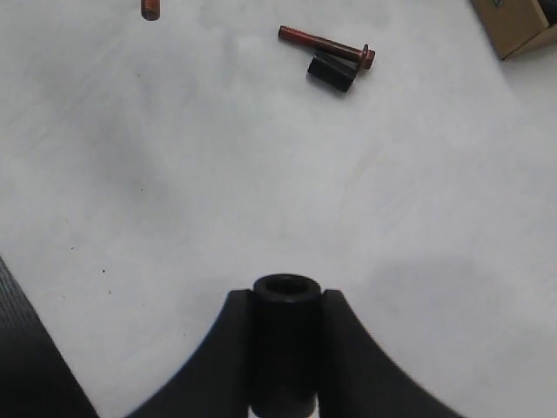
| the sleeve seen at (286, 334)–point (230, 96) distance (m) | 0.231 |
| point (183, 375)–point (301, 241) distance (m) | 0.223 |
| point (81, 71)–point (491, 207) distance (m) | 0.308 |
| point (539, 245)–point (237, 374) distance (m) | 0.318 |
